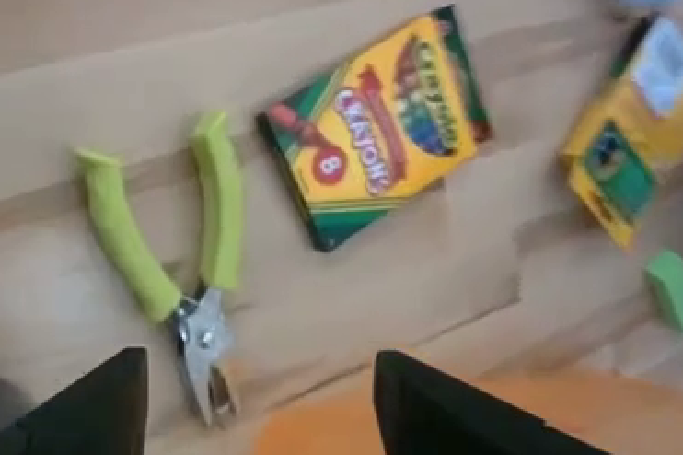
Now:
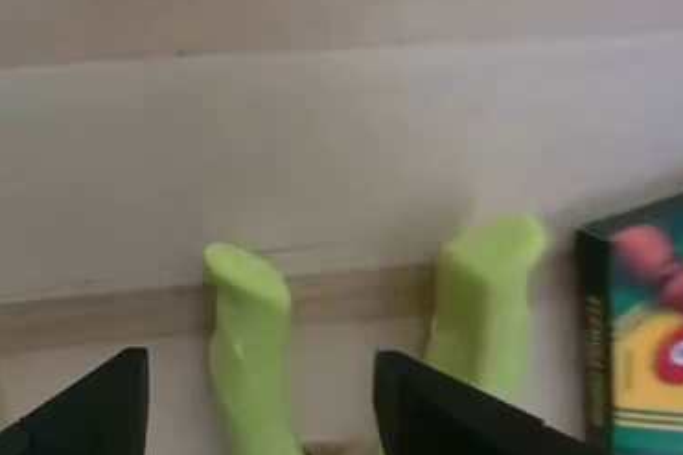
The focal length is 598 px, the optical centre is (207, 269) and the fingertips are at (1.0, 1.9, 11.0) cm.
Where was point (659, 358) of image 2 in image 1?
[316, 171]
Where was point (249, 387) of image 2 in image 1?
[115, 219]
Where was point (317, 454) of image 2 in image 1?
[167, 266]
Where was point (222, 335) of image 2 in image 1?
[93, 195]
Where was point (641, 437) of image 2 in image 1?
[327, 218]
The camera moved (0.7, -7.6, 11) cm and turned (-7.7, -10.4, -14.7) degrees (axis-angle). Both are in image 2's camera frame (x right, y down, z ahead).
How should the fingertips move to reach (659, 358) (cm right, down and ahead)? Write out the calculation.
Same point in image 1: (316, 171)
Lens distortion: small
Corrected for the turn = (316, 171) rotated by (7.7, 10.4, 14.7) degrees = (472, 127)
Parallax in y = 127 - 358 = -231 px
Pixels from centre = 127 - 269 = -142 px
Depth = (focal length * move down - pixels from centre * move ahead) / parallax = (598 * (-7.6) - (-142) * 11) / (-231) = (-4544.8 - (-1562)) / (-231) = -2982.8 / (-231) = 12.9 cm
Right of the camera: about 9.9 cm
Down from the camera: about 1.9 cm
Offset = (right, down, depth) - fingertips = (9.9, 1.9, 12.9) - (1.0, 1.9, 11.0) = (8.9, 0.0, 1.9) cm
Is that point where the fingertips would close? no
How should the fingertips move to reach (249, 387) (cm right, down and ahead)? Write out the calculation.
Same point in image 1: (115, 219)
Lens distortion: small
Corrected for the turn = (115, 219) rotated by (7.7, 10.4, 14.7) degrees = (249, 130)
Parallax in y = 130 - 387 = -257 px
Pixels from centre = 130 - 269 = -139 px
Depth = (focal length * move down - pixels from centre * move ahead) / parallax = (598 * (-7.6) - (-139) * 11) / (-257) = (-4544.8 - (-1529)) / (-257) = -3015.8 / (-257) = 11.7 cm
Right of the camera = (x - centre x) * depth / focal length = (249 - 207) * 11.7 / 598 = 0.8 cm
Down from the camera = (y - centre y) * depth / focal length = (387 - 269) * 11.7 / 598 = 2.3 cm
Offset = (right, down, depth) - fingertips = (0.8, 2.3, 11.7) - (1.0, 1.9, 11.0) = (-0.2, 0.4, 0.7) cm
Is that point where the fingertips would close? maybe
